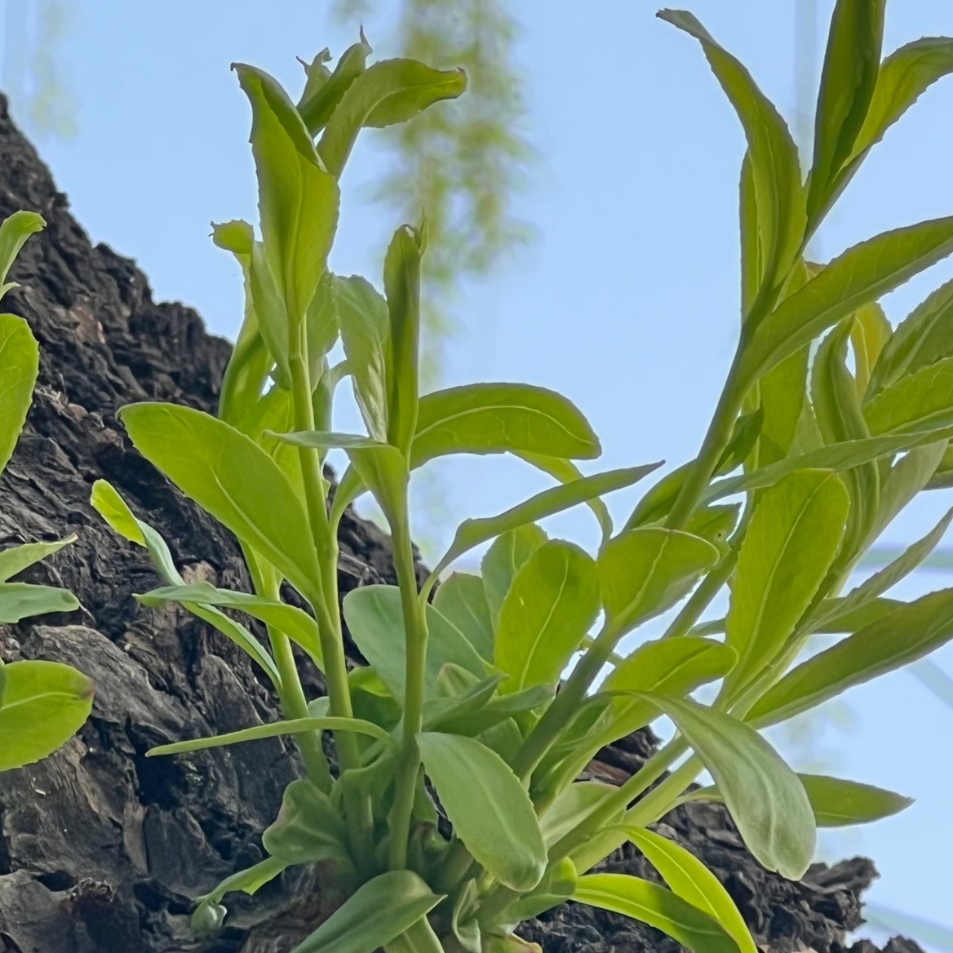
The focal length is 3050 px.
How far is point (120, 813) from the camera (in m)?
0.47
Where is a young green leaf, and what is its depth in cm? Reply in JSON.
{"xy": [851, 48], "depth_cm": 41.7}
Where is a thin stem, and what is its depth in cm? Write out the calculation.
Location: (412, 687)
Edges: (398, 870), (403, 500)
Span in the image = √((403 − 398)² + (870 − 500)²) = 370 px
Real span ≈ 5.0 cm
Distance from the camera = focal length × real span / span in the image = 3050 × 5.0 / 370 = 41.2 cm
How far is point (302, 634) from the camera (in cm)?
43.7
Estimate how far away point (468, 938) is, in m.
0.43
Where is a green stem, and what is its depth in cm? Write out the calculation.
Location: (318, 551)
Edges: (300, 333), (345, 769)
Span in the image = √((345 − 300)² + (769 − 333)²) = 438 px
Real span ≈ 6.2 cm
Distance from the camera = focal length × real span / span in the image = 3050 × 6.2 / 438 = 43.2 cm
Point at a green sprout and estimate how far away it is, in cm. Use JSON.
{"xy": [655, 598], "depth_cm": 42.2}
